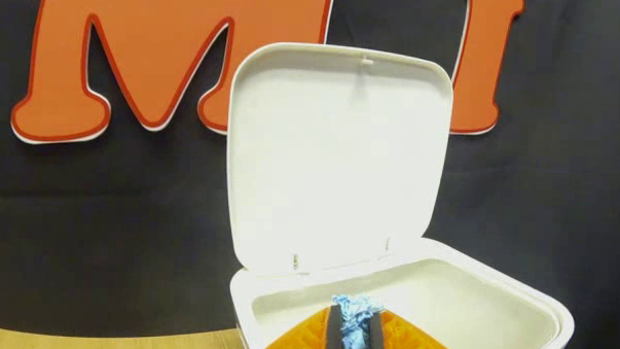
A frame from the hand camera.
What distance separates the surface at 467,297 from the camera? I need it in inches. 9.4 in
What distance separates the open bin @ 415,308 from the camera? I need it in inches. 11.7 in
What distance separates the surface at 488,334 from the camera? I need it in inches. 8.4 in
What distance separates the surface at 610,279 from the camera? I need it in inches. 17.2 in
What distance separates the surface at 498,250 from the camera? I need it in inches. 24.9 in
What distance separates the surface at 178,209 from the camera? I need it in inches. 13.7 in
